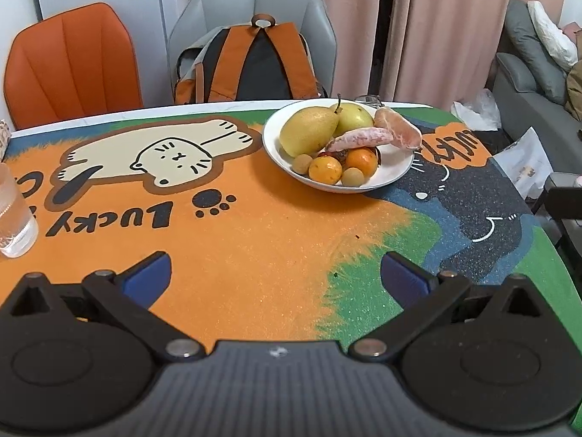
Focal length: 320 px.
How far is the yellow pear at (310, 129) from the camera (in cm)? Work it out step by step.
True size ≈ 7.9 cm
Edge pixels: (279, 136), (337, 124)
Size in pixels = √((337 − 279)² + (136 − 124)²) = 59 px
Depth = focal length × true size / size in pixels = 320 × 7.9 / 59 = 42.8 cm
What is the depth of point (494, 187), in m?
0.41
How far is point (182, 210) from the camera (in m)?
0.38
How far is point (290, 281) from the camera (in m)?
0.31
